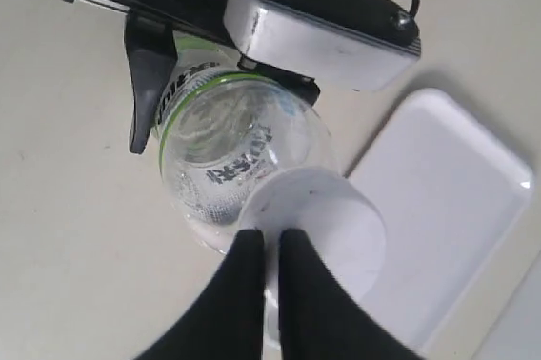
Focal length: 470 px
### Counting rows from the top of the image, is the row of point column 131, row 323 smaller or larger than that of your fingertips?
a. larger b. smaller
a. larger

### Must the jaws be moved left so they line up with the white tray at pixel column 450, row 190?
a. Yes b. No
b. No

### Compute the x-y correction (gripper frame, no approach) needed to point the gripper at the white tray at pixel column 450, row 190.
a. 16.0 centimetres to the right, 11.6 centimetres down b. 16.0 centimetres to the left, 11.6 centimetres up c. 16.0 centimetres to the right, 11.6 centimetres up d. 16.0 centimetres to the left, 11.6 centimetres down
a. 16.0 centimetres to the right, 11.6 centimetres down

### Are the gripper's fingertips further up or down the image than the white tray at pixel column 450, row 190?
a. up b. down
b. down

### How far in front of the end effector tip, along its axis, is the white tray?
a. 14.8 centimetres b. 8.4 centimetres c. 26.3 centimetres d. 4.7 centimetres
c. 26.3 centimetres

